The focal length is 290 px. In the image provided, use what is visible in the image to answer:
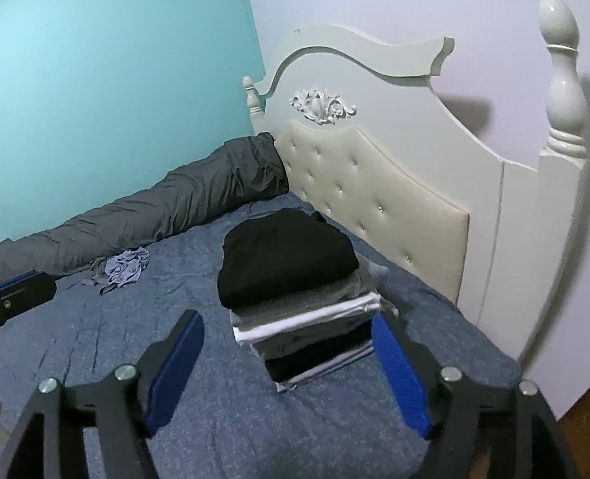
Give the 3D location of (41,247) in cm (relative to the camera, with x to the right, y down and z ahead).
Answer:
(-125.0, 4.1, 102.2)

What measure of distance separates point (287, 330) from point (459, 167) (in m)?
0.403

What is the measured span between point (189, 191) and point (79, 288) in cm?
65.2

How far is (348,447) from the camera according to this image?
345mm

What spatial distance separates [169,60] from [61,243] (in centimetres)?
105.4

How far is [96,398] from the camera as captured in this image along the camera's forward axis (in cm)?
5.9

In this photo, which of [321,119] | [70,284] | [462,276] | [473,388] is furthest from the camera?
[70,284]

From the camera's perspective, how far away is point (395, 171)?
59.8 centimetres

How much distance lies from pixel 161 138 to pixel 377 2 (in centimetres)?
119.1

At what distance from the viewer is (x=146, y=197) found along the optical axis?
4.016 feet

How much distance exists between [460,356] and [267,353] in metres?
0.344

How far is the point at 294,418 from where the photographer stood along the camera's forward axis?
41.7 centimetres

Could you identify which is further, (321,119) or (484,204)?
(321,119)

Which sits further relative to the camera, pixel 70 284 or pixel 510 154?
pixel 70 284

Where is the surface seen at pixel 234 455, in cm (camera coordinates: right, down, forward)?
(-9.7, 35.1, 36.9)

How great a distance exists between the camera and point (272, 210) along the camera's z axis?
1167 mm

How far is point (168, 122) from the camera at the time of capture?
4.234 ft

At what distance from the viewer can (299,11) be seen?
0.826m

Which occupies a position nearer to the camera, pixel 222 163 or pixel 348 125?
pixel 348 125

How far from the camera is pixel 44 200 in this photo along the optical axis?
113.2 cm

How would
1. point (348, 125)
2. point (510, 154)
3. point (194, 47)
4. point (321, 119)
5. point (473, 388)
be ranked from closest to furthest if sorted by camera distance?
point (473, 388) → point (510, 154) → point (348, 125) → point (321, 119) → point (194, 47)

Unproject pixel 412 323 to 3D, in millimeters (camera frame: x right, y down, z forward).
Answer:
(237, 169, 534)

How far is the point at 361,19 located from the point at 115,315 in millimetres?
1143
